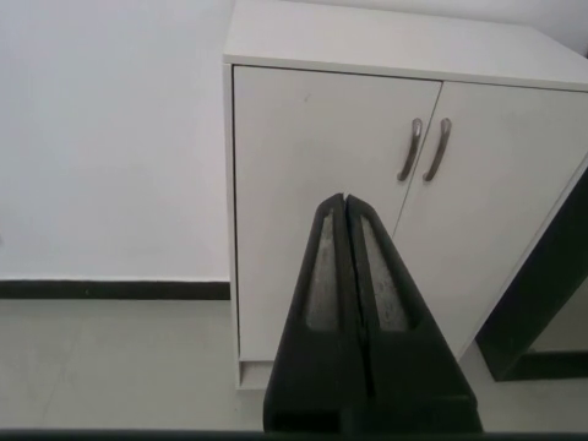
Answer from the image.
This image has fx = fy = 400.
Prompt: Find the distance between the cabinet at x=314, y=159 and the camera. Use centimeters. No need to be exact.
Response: It's 53 centimeters away.

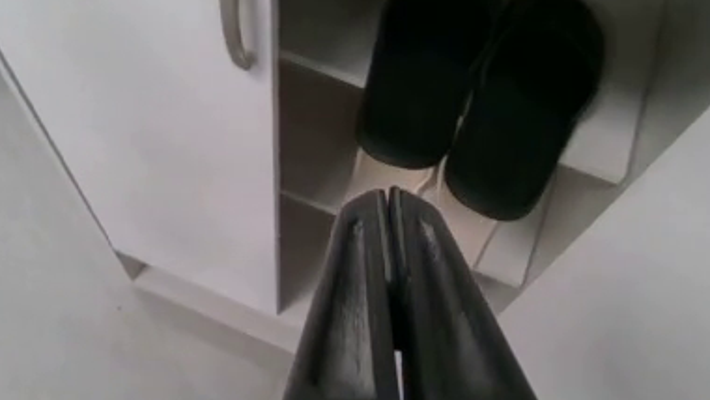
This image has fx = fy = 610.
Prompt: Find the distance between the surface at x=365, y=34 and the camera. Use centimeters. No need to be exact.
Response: It's 57 centimeters away.

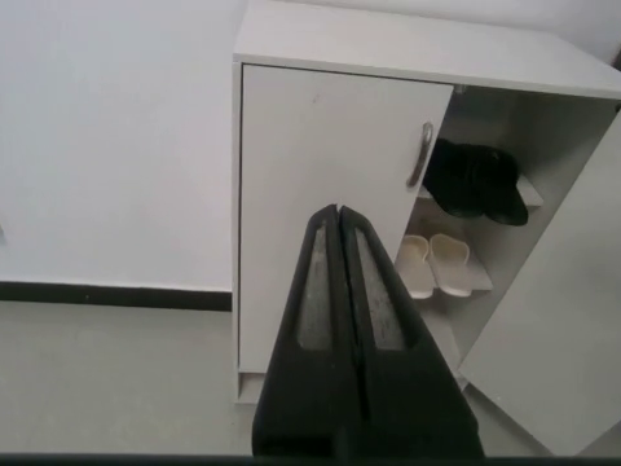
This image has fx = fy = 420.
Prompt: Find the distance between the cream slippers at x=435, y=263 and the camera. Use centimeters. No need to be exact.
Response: It's 89 centimeters away.

